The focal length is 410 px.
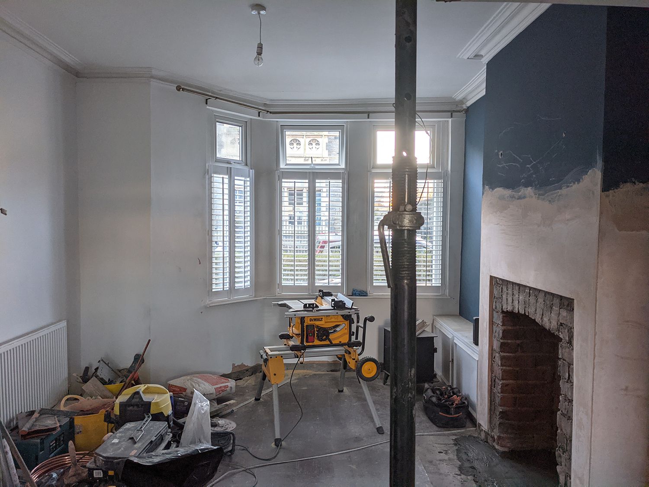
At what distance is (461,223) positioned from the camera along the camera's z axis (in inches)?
183

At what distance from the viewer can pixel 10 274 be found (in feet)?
9.52

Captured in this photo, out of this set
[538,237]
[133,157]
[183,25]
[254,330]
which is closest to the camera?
[538,237]

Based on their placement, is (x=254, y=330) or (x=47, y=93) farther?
(x=254, y=330)

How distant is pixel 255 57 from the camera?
3.03 metres

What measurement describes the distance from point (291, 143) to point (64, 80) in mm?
2259

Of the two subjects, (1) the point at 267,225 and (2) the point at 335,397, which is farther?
(1) the point at 267,225

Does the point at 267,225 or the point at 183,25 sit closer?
the point at 183,25

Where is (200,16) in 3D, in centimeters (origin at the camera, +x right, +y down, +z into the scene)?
(-83, -152, 275)

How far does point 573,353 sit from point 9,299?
3584 millimetres

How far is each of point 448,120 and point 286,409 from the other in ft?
11.4

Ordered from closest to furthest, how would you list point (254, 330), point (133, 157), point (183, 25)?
point (183, 25)
point (133, 157)
point (254, 330)

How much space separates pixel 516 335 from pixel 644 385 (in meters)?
1.00

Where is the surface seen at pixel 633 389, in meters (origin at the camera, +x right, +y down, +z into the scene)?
(1.43, 0.68, 1.90)

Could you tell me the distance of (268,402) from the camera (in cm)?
383

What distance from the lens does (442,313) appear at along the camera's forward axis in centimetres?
471

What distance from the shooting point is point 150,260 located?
3822 millimetres

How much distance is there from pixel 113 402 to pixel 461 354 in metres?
2.95

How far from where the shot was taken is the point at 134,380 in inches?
144

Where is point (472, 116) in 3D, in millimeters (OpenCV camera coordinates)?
(1557, -1341, 4312)

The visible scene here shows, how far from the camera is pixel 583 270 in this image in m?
1.99

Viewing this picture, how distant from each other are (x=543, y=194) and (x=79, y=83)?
3945mm

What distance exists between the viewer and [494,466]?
2781mm
